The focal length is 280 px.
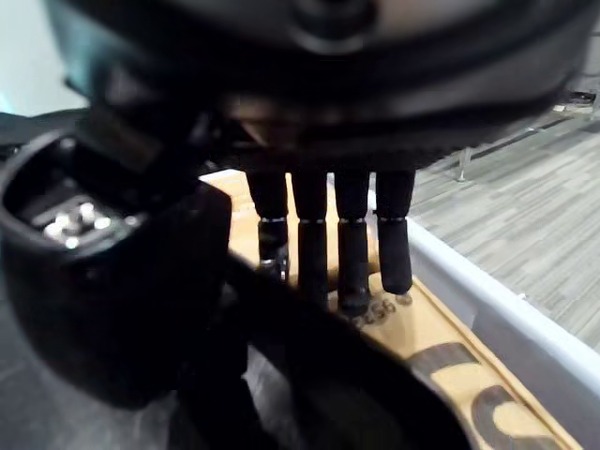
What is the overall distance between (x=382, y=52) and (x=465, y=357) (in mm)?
125

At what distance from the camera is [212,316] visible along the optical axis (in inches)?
3.60

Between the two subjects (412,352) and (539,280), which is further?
(539,280)

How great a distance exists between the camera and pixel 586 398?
0.12 meters

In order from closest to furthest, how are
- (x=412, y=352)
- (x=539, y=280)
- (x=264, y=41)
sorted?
(x=264, y=41) < (x=412, y=352) < (x=539, y=280)

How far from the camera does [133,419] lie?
3.38 inches

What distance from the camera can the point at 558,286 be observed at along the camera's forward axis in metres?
0.83

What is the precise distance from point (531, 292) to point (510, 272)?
7.9 centimetres

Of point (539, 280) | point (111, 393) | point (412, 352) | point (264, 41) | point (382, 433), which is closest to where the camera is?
point (264, 41)

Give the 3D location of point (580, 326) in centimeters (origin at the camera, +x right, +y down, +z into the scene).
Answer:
(71.8, 24.7, 73.0)

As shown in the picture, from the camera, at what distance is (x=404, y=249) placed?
0.12 meters

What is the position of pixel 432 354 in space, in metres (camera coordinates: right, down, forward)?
(0.054, 0.053, 0.122)

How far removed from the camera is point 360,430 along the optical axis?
3.65 inches

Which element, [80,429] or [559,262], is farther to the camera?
[559,262]

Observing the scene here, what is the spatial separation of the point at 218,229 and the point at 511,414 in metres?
0.12

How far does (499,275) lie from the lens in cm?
87.8

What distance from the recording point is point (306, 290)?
0.354ft

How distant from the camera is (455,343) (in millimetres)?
126

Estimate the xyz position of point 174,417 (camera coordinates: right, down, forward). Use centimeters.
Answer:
(-3.9, 5.5, 8.5)

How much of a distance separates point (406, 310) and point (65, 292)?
13.2cm

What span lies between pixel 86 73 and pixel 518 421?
15.8cm

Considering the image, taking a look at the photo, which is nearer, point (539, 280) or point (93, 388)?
point (93, 388)

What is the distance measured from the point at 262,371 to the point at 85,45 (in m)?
0.10
